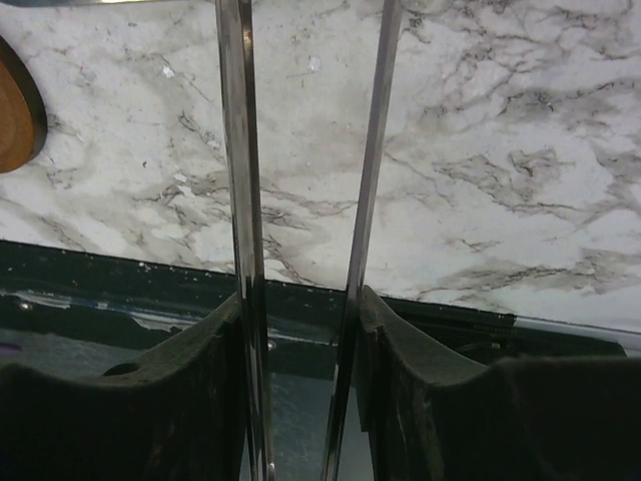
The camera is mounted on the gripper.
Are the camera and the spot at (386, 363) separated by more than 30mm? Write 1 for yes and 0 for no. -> 1
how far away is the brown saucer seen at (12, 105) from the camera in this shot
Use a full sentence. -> The z-distance from the camera to the brown saucer seen at (12, 105) is 230mm.
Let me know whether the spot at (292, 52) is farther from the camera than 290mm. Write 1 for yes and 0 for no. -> 0
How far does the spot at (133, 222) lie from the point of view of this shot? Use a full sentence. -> The distance from the camera to the spot at (133, 222) is 292mm.
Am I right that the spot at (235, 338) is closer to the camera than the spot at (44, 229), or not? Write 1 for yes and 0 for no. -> 1
